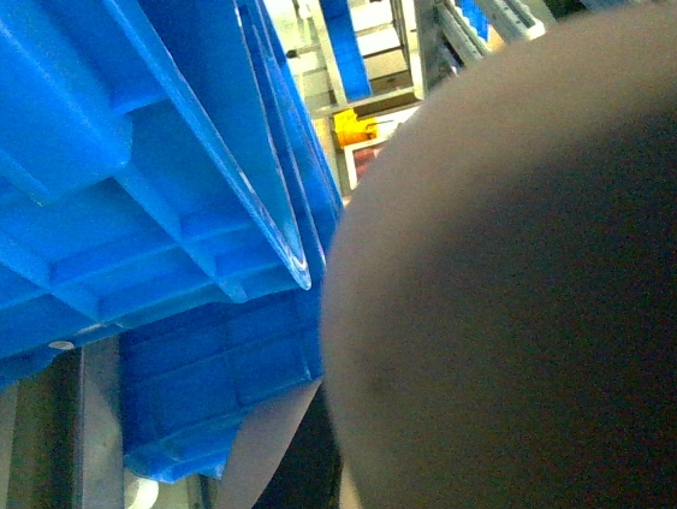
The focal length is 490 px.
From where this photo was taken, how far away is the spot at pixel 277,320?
0.341 m
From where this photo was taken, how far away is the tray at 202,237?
0.159 m
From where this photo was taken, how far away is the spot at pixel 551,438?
0.054 m
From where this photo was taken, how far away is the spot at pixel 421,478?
0.063 m
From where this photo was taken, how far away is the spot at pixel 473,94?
0.072 m
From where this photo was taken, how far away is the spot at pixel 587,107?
0.064 m
